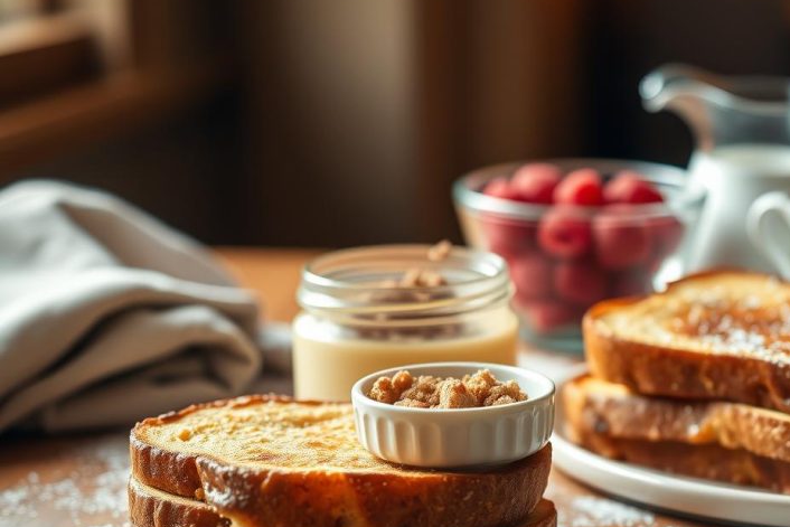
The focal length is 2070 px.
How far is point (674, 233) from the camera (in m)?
0.828
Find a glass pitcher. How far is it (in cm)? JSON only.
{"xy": [767, 150], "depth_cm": 86.6}
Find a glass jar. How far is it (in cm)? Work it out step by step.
Position in the image: (396, 316)
Endpoints: (293, 331), (511, 293)
Span in pixels = √((511 - 293)² + (331 - 293)²) = 221 px
True span ≈ 7.5 cm
Depth = focal length · true span / span in pixels = 2070 · 7.5 / 221 = 70.2 cm
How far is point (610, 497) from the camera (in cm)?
68.2
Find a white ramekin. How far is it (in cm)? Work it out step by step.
Position in the image: (457, 423)
Endpoints: (355, 423), (553, 416)
Span in pixels = √((553 - 355)² + (423 - 416)²) = 198 px
True span ≈ 5.7 cm
Depth = focal length · true span / span in pixels = 2070 · 5.7 / 198 = 59.6 cm
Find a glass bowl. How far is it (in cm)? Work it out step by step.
Position in the image: (599, 257)
Endpoints: (472, 246), (695, 225)
Span in pixels = √((695 - 472)² + (246 - 225)²) = 224 px
True span ≈ 8.9 cm
Depth = focal length · true span / span in pixels = 2070 · 8.9 / 224 = 82.2 cm
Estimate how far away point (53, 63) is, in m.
1.137
